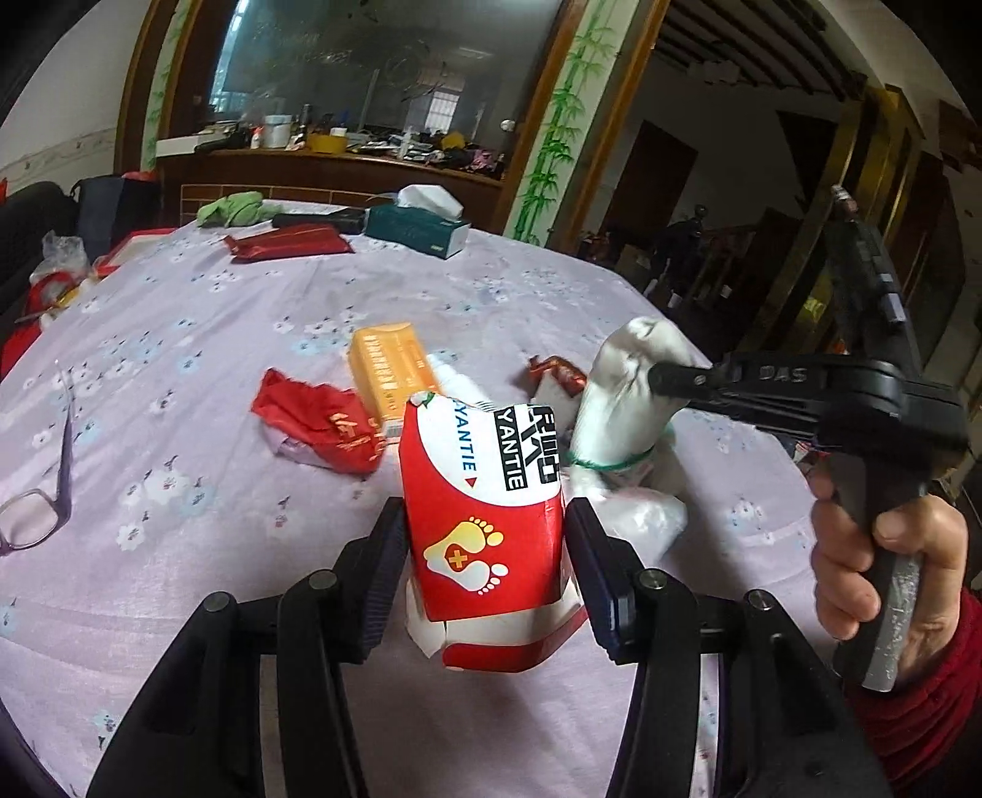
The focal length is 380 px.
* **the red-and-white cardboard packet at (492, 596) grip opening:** 4.4 centimetres
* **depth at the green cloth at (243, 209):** 43.5 centimetres
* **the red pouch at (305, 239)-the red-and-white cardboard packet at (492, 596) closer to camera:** The red-and-white cardboard packet
